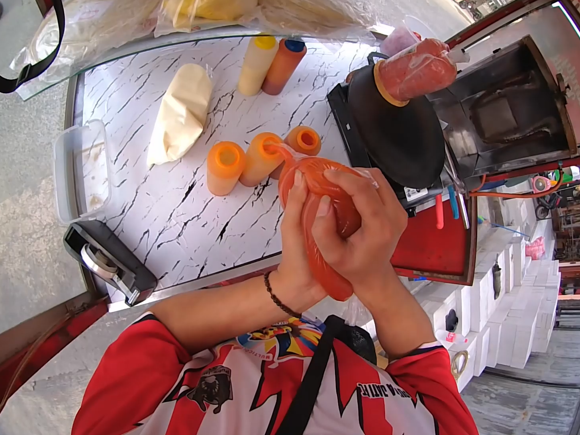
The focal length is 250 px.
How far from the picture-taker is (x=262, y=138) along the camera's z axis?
362 mm

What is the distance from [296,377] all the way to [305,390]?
28 millimetres

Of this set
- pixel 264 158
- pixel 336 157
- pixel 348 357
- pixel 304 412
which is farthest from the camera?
pixel 336 157

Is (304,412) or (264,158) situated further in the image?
(264,158)

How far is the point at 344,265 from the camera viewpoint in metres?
0.217

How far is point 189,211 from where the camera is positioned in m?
0.485

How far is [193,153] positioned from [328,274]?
0.412 metres

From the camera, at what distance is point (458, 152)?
32.27 inches

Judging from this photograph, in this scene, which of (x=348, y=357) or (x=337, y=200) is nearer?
(x=337, y=200)

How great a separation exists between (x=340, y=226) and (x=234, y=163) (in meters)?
0.197

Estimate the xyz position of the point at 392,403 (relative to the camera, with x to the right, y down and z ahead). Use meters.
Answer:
(0.116, 0.207, 0.198)

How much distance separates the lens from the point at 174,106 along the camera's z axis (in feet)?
1.419

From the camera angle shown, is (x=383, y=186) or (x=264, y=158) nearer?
(x=383, y=186)

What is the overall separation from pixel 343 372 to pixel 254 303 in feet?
0.474

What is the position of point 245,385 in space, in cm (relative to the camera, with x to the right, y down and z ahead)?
(-4.6, 17.3, 20.7)

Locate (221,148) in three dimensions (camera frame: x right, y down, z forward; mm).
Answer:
(-99, -100, 336)

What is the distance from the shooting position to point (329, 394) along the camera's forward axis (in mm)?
218

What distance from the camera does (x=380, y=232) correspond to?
0.641 feet

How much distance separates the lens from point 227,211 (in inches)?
20.21

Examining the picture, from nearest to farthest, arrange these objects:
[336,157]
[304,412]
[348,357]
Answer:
[304,412], [348,357], [336,157]

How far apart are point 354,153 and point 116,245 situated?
599 mm

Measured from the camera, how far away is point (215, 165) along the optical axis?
337 millimetres

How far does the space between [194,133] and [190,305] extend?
339 millimetres
